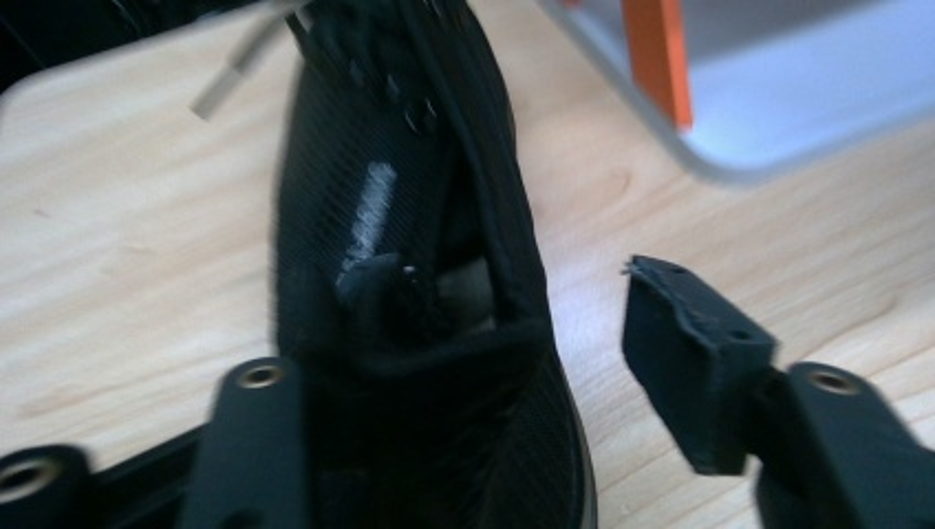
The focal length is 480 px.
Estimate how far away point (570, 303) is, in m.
0.182
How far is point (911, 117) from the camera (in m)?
0.211
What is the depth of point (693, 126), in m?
0.209
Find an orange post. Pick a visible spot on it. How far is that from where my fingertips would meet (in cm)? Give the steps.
Where the fingertips would meet: at (508, 296), depth ≈ 11.4 cm
Orange post: at (653, 29), depth ≈ 19.4 cm
Forward = object depth − fingertip depth = 19.4 − 11.4 = 8.0 cm
Right of the fingertips ≈ 6.6 cm
Down from the fingertips ≈ -10.3 cm
Distance = √(forward² + right² + down²) = √(8.0² + 6.6² + (-10.3)²) = 14.6 cm
